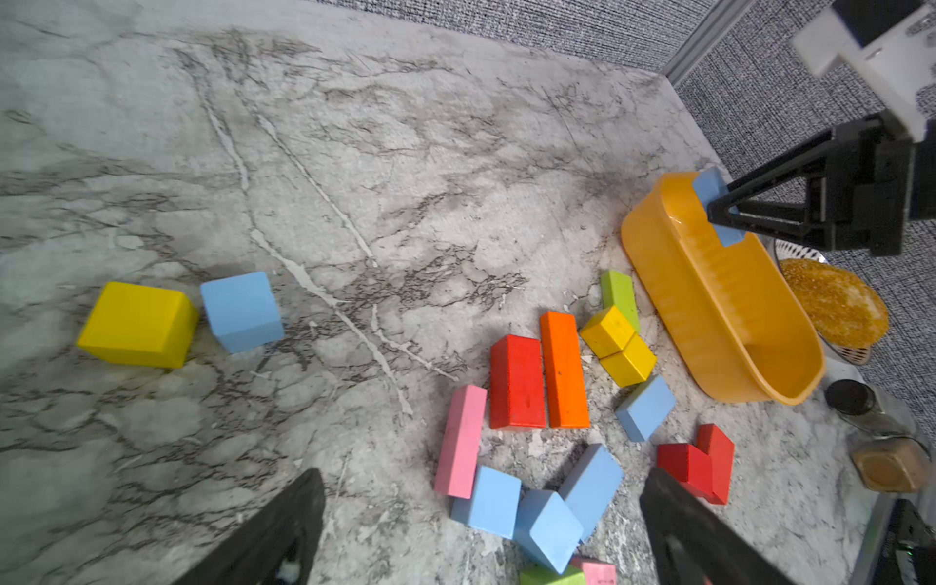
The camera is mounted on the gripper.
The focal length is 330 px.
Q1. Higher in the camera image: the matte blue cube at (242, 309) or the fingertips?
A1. the matte blue cube at (242, 309)

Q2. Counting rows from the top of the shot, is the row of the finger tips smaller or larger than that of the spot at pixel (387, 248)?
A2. larger

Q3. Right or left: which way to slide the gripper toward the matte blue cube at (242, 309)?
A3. left

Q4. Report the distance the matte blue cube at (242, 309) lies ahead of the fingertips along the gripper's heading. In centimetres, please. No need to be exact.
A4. 9 cm

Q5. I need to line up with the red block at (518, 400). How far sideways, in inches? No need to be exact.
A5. 1 in to the right

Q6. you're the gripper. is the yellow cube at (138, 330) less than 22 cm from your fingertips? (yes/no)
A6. yes

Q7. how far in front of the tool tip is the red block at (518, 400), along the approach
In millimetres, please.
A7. 101 mm

